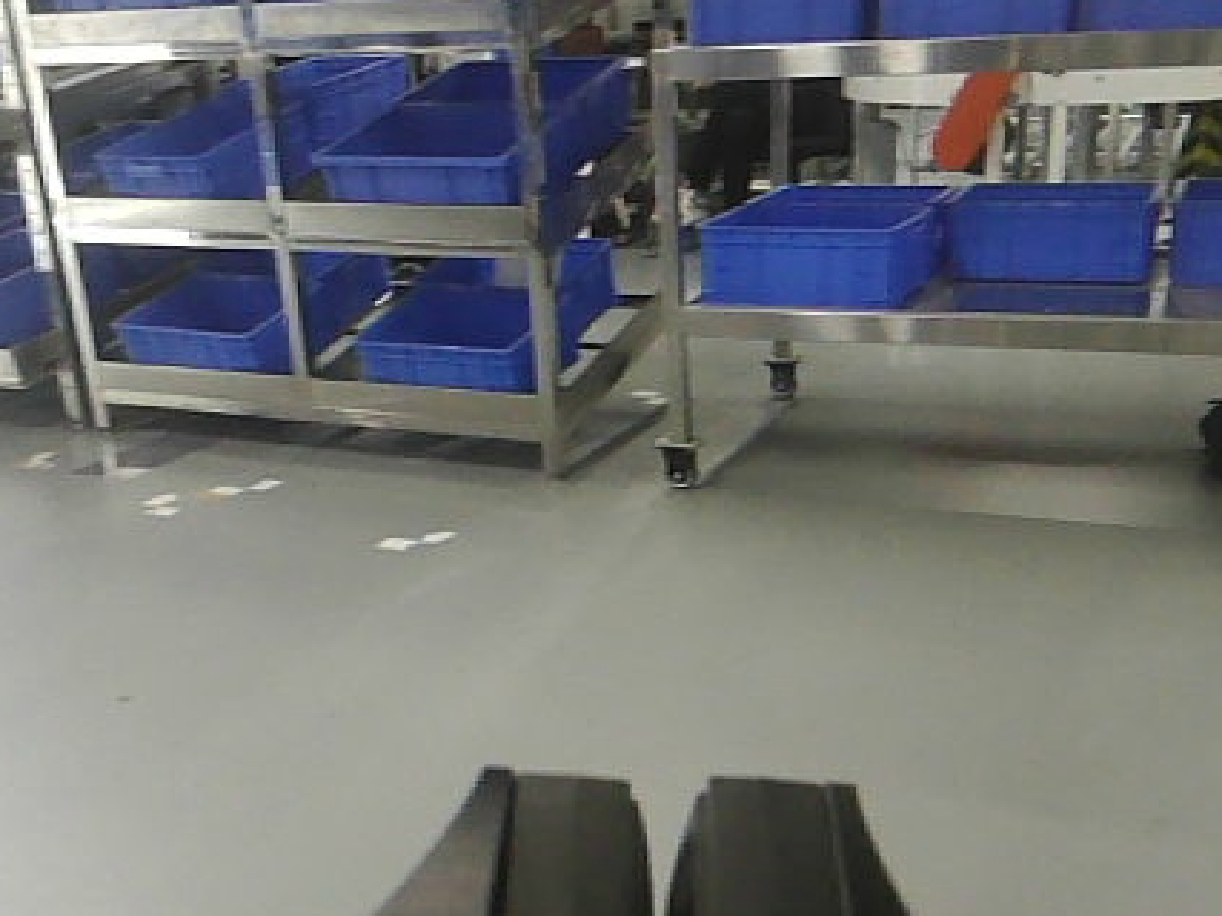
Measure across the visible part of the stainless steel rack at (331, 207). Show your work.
Physical span ≈ 124.1 cm
Endpoints: (50, 207), (596, 207)
Span in pixels = 596 - 50 = 546 px
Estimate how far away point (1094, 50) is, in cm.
235.1
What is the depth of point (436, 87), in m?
3.140
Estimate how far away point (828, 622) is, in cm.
223.8
